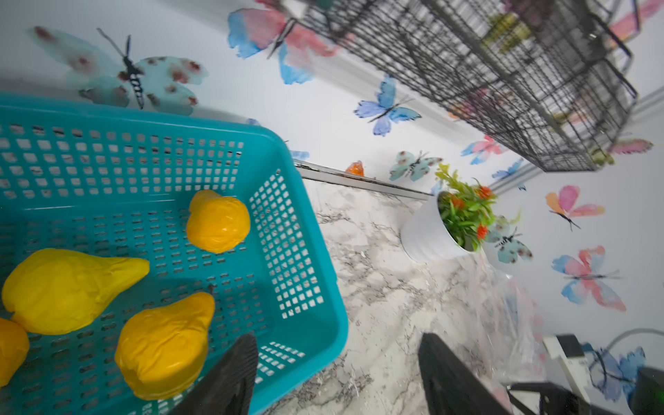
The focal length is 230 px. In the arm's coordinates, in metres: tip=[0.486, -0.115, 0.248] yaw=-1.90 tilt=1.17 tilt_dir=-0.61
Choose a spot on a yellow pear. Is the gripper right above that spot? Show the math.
Yellow pear: at (63, 286)
Going straight down, the gripper lands at: (221, 371)
Offset right in the picture ≈ -0.139 m
Offset up in the picture ≈ 0.047 m
Picture right, in the arm's axes = (cos(yaw), sin(yaw)) = (cos(-1.90), sin(-1.90)) = (-0.323, -0.946)
Picture up, in the arm's axes = (-sin(yaw), cos(yaw)) = (0.946, -0.323)
Move = offset right · picture right + offset up · picture up = -0.139 · (-0.323, -0.946) + 0.047 · (0.946, -0.323) = (0.089, 0.116) m
New position = tip + move = (0.486, -0.115) + (0.089, 0.116) = (0.575, 0.001) m
Distance to move = √(0.089² + 0.116²) = 0.146 m
Lined up (within 0.02 m)? 0.146 ≥ 0.02, so no
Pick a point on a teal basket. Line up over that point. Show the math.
Teal basket: at (104, 172)
Going straight down, the gripper lands at: (221, 371)
Offset right in the picture ≈ -0.161 m
Offset up in the picture ≈ 0.152 m
Picture right, in the arm's axes = (cos(yaw), sin(yaw)) = (cos(-1.90), sin(-1.90)) = (-0.323, -0.946)
Picture up, in the arm's axes = (-sin(yaw), cos(yaw)) = (0.946, -0.323)
Move = offset right · picture right + offset up · picture up = -0.161 · (-0.323, -0.946) + 0.152 · (0.946, -0.323) = (0.196, 0.103) m
New position = tip + move = (0.486, -0.115) + (0.196, 0.103) = (0.682, -0.012) m
Distance to move = √(0.196² + 0.103²) = 0.221 m
Lined up before the move (within 0.02 m)? 0.221 ≥ 0.02, so no
